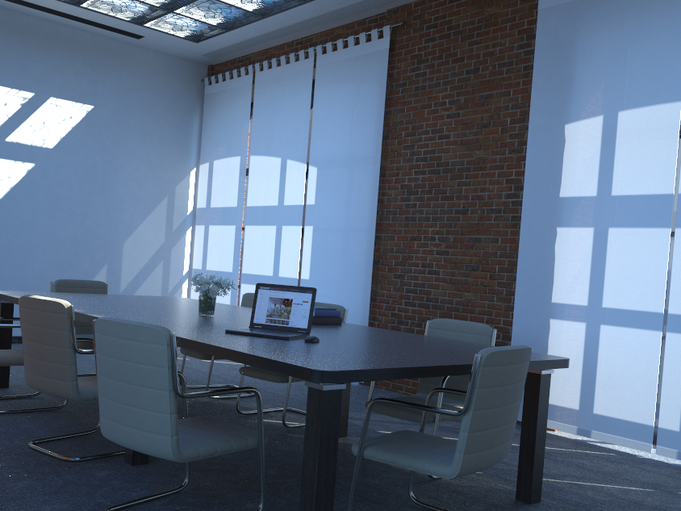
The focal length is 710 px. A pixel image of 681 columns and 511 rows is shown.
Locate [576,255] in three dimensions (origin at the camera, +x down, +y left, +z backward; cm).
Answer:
(0, -190, -571)

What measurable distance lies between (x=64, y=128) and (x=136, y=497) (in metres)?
6.82

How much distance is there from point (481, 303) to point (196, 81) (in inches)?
234

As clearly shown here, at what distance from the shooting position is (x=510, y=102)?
6.41 meters

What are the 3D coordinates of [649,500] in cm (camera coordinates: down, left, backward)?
(142, -180, -403)

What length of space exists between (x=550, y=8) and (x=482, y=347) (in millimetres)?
3378

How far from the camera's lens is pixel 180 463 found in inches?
164

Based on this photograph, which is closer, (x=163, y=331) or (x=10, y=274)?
(x=163, y=331)

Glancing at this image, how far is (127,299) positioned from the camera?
620cm

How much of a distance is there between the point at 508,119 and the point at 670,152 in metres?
1.59

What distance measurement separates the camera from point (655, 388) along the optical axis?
5127 millimetres

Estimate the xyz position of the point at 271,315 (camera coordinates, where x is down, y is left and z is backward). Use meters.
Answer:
(0.35, 0.40, -4.14)

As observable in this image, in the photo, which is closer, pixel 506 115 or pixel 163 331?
pixel 163 331

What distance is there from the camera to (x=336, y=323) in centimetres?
510

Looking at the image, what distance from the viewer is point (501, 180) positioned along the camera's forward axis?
642cm

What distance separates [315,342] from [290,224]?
4.98 m

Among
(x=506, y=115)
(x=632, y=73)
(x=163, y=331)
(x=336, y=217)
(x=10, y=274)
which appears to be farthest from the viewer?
(x=10, y=274)

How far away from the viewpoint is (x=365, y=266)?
299 inches

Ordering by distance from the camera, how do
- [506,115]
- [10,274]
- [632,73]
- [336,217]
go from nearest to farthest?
[632,73] → [506,115] → [336,217] → [10,274]

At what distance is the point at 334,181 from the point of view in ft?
26.5

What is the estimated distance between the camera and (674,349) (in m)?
5.05

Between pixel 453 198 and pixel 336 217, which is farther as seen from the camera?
pixel 336 217

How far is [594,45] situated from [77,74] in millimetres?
6487
